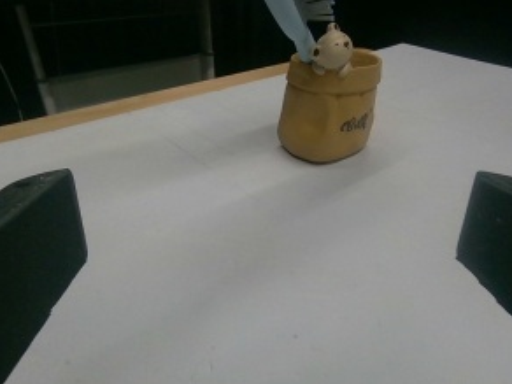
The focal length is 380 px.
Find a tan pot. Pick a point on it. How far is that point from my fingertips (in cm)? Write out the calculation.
Where the fingertips would meet: pixel (270, 191), depth ≈ 10.8 cm
Tan pot: pixel (325, 121), depth ≈ 30.1 cm
Forward = object depth − fingertip depth = 30.1 − 10.8 = 19.3 cm
Right of the fingertips ≈ 5.2 cm
Down from the fingertips ≈ -6.3 cm
Straight-line distance = √(forward² + right² + down²) = √(19.3² + 5.2² + (-6.3)²) = 21.0 cm
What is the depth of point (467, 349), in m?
0.18
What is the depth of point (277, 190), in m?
0.29
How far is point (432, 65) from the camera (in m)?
0.57
